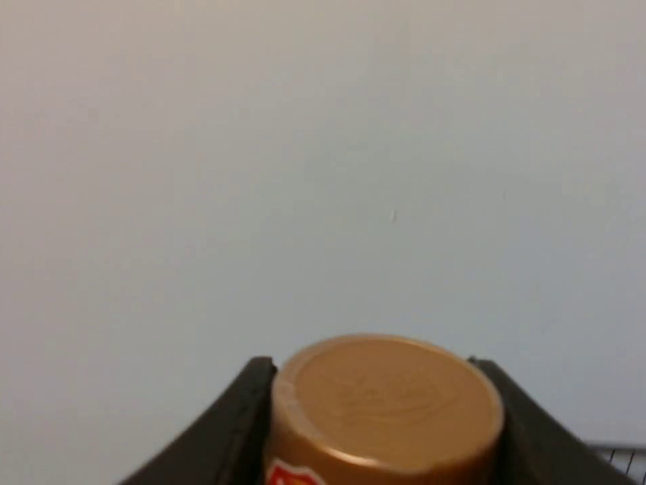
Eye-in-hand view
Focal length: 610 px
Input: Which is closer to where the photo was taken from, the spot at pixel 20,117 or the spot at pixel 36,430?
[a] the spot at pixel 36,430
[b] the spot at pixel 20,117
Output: b
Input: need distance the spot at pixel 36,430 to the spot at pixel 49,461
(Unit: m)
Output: 0.023 meters.
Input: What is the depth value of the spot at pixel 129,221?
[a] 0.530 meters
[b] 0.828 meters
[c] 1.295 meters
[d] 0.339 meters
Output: d
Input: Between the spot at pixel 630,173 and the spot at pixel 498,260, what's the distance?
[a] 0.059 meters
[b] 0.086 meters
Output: b
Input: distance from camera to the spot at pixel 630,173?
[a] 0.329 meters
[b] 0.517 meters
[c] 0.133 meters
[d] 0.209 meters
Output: a
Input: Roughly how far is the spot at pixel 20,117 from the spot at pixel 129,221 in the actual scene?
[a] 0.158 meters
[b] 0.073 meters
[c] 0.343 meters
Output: b
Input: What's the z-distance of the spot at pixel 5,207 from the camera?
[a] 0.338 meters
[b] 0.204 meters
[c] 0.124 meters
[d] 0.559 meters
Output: a
